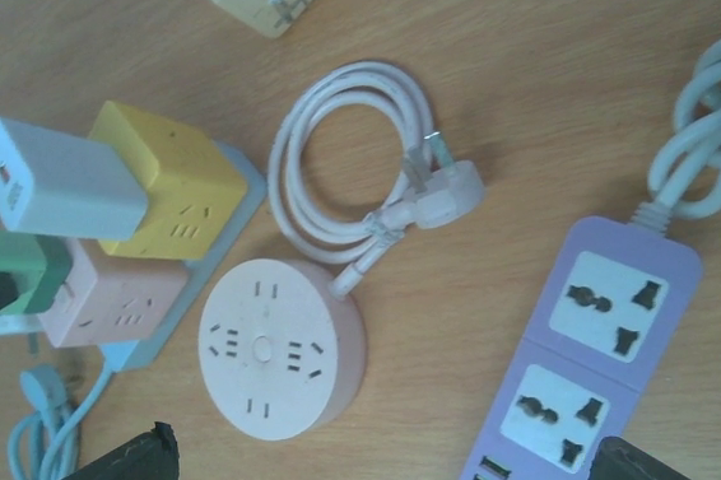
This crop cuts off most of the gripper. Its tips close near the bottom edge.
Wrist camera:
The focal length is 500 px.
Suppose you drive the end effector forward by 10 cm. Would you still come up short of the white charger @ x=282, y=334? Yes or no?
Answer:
yes
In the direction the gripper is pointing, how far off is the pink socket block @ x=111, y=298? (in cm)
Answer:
approximately 16.9 cm
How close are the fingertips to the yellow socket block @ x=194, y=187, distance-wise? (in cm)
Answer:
approximately 20.1 cm
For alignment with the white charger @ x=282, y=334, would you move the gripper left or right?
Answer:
left
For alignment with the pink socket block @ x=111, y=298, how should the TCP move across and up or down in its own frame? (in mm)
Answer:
left: 148 mm, down: 53 mm
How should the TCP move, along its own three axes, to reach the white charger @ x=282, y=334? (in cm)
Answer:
left: 5.4 cm, down: 6.9 cm, forward: 15.9 cm
